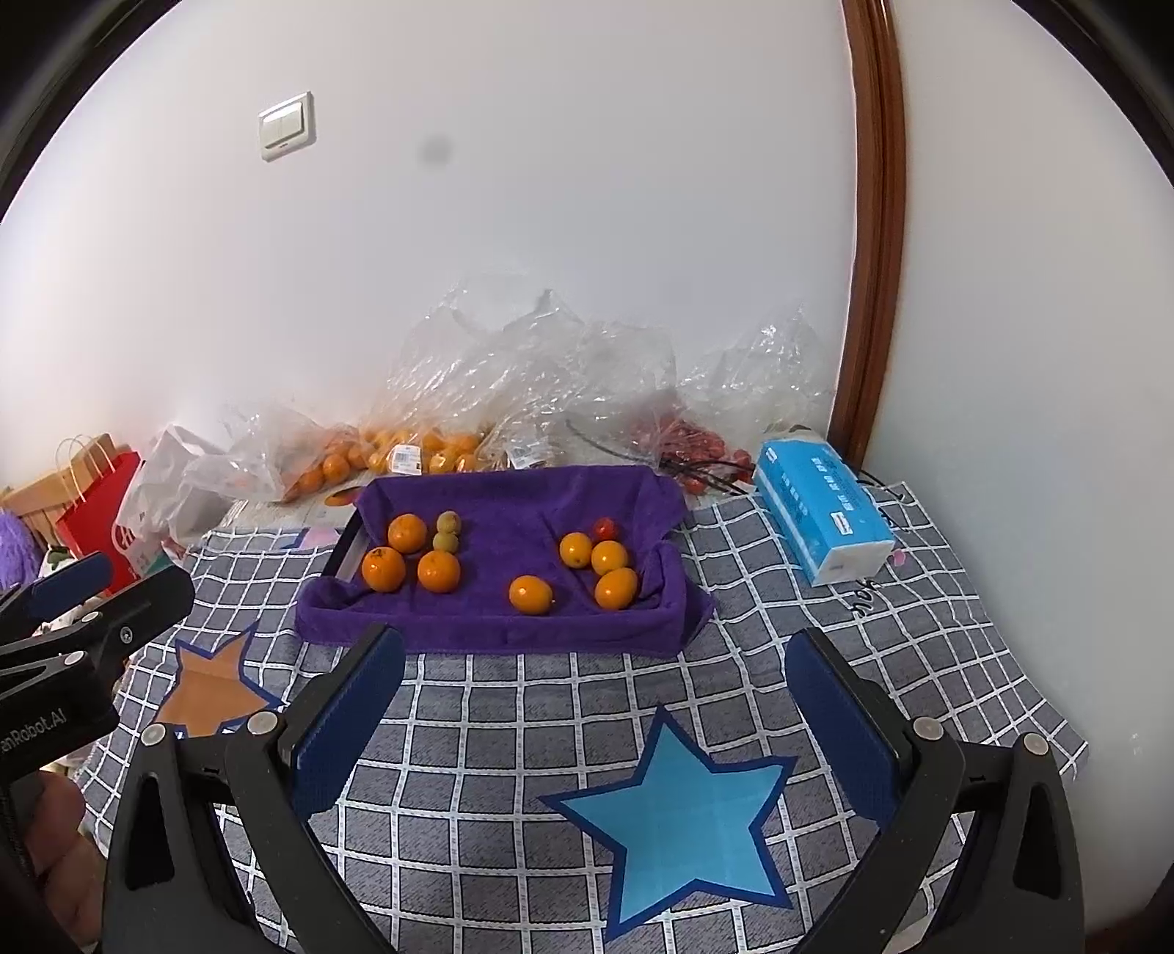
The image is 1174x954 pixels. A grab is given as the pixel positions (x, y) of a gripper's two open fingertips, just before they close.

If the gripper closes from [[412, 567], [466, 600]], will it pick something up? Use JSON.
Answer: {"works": false, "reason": "blocked"}

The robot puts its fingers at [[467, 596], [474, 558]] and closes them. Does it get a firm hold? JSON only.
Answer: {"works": false, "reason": "slips"}

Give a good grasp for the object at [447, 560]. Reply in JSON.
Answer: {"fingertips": [[416, 580], [469, 578]]}

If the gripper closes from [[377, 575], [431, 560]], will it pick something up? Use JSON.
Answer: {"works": false, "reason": "finger_hits_object"}

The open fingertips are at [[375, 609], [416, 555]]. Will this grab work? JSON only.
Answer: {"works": true}

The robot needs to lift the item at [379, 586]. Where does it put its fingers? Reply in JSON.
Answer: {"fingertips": [[361, 587], [415, 571]]}

